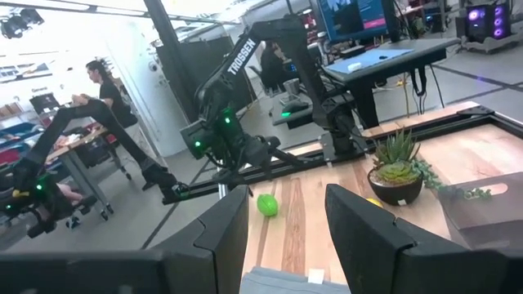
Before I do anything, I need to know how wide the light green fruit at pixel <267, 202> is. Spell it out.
five centimetres

